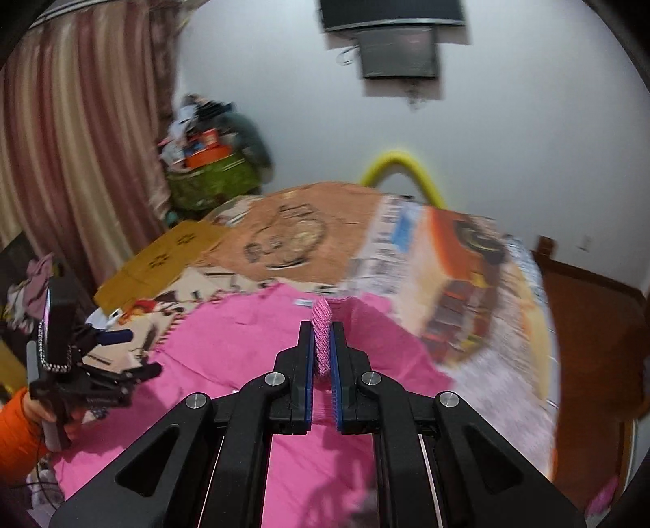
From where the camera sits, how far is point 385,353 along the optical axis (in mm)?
285

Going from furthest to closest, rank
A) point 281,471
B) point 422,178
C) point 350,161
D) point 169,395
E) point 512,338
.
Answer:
point 350,161 > point 422,178 > point 512,338 > point 169,395 > point 281,471

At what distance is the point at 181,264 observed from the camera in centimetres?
70.5

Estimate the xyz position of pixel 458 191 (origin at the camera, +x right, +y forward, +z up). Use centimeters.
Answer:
(76.9, 116.8, 42.7)

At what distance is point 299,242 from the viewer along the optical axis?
24.52 inches

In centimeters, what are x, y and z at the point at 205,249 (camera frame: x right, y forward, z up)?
(-36.3, 75.8, 6.5)

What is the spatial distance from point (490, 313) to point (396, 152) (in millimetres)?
1130

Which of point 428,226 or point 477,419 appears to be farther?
point 428,226

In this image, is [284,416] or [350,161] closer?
[284,416]

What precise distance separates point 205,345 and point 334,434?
0.223 meters

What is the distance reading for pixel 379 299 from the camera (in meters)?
0.350

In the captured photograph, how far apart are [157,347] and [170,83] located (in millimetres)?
2150

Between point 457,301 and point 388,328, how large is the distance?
0.172 meters

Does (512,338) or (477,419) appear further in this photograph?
(512,338)

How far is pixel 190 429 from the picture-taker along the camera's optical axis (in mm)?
54

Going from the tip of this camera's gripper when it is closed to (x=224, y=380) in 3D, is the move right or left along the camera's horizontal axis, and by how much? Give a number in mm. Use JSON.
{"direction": "left", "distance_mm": 119}

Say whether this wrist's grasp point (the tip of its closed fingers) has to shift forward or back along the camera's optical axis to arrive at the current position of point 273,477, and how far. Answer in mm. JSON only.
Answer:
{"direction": "forward", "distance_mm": 57}

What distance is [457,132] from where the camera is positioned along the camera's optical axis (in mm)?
984

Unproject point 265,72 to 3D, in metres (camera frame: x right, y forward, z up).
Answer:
(-0.335, 1.213, 1.255)

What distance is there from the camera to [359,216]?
0.643m

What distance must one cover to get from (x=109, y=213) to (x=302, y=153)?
1.365 metres

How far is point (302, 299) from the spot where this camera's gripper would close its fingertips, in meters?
0.285

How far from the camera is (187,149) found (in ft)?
4.885

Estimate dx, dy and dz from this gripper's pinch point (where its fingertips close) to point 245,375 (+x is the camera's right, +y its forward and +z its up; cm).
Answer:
(-8.9, 14.9, -9.3)

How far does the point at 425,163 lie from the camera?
1.176 m

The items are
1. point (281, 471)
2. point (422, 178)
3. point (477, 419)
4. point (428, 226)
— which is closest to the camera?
point (477, 419)

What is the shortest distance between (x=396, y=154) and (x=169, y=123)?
5.714ft
